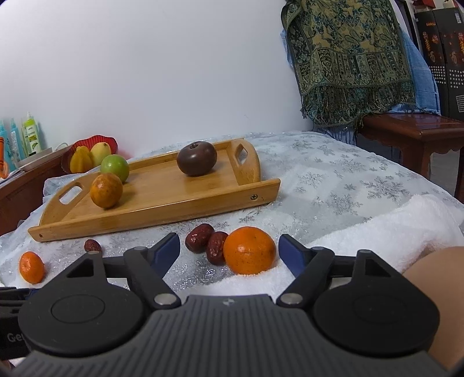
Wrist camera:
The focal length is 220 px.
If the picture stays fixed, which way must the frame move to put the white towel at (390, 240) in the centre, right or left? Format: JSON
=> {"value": "right"}
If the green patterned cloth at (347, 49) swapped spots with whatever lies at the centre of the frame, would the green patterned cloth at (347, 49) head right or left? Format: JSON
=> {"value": "left"}
